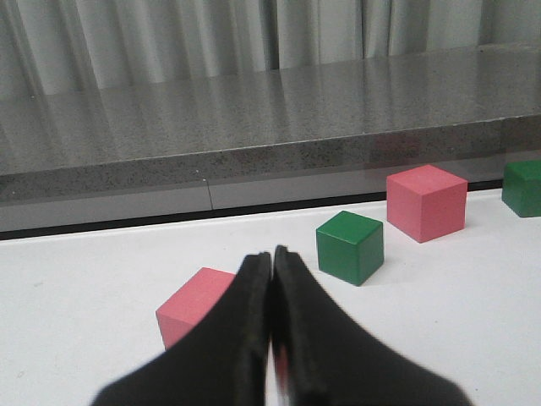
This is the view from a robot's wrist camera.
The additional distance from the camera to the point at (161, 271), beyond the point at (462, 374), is 6 in.
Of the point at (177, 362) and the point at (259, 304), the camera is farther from the point at (259, 304).
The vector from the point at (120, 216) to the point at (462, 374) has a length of 17 in.
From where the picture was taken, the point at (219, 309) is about 3 in away.
